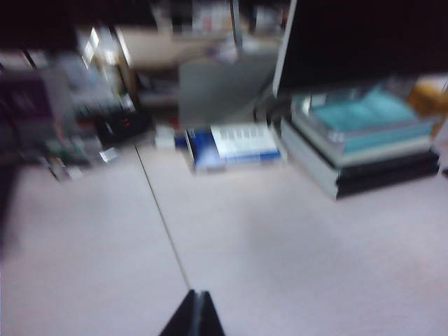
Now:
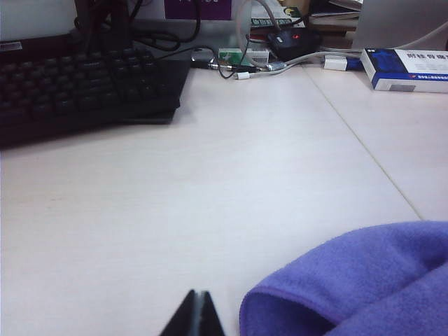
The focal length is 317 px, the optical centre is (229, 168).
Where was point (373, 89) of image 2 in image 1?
[194, 173]
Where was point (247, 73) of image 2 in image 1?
[78, 171]
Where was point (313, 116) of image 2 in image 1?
[137, 218]
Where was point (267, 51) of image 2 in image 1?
[98, 141]
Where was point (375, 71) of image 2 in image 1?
[193, 157]
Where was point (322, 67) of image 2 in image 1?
[154, 146]
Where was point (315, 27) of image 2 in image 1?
[144, 104]
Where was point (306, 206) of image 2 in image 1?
out of view
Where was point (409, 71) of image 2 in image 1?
[220, 156]
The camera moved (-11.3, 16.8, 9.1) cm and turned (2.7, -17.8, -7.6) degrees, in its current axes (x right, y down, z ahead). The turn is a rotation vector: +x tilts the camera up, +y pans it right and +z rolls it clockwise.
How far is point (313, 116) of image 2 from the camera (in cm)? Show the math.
In image 1: (137, 218)
Lens distortion: small
Without the rotation = (137, 218) rotated by (-2.7, 17.8, 7.6) degrees = (231, 225)
Parallax in y = 225 - 116 = 109 px
Pixels from centre = 225 - 168 = 57 px
Depth = (focal length * move down - pixels from centre * move ahead) / parallax = (317 * 16.8 - 57 * 9.1) / 109 = (5325.6 - 518.7) / 109 = 4806.9 / 109 = 44.1 cm
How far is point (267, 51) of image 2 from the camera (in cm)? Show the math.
In image 1: (98, 141)
Lens distortion: small
Without the rotation = (98, 141) rotated by (-2.7, 17.8, 7.6) degrees = (207, 148)
Parallax in y = 148 - 51 = 97 px
Pixels from centre = 148 - 168 = -20 px
Depth = (focal length * move down - pixels from centre * move ahead) / parallax = (317 * 16.8 - (-20) * 9.1) / 97 = (5325.6 - (-182)) / 97 = 5507.6 / 97 = 56.8 cm
